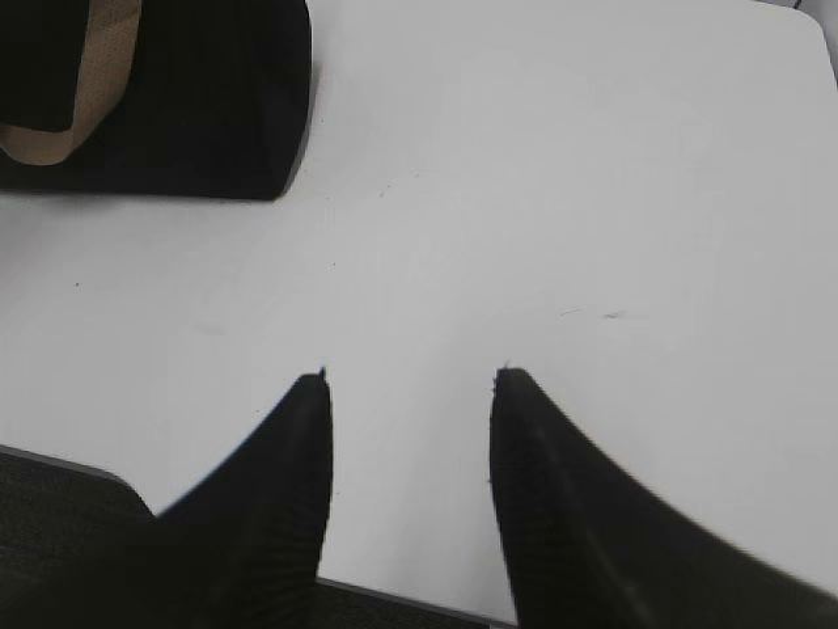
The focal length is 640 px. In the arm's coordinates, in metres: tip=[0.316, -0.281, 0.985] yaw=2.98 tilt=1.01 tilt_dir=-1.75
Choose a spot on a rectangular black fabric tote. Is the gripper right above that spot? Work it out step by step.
Rectangular black fabric tote: at (135, 97)
Spot straight below the gripper: (394, 597)
Offset right in the image ≈ -0.149 m
Offset up in the image ≈ 0.252 m
Image right, in the arm's axes = (cos(yaw), sin(yaw)) = (cos(2.98), sin(2.98)) = (-0.987, 0.161)
Image up, in the arm's axes = (-sin(yaw), cos(yaw)) = (-0.161, -0.987)
Move = offset right × image right + offset up × image up = -0.149 × (-0.987, 0.161) + 0.252 × (-0.161, -0.987) = (0.106, -0.273) m
New position = tip + move = (0.316, -0.281) + (0.106, -0.273) = (0.422, -0.554) m
Distance to move = √(0.106² + (-0.273)²) = 0.293 m
Lined up (within 0.02 m)? 0.293 ≥ 0.02, so no
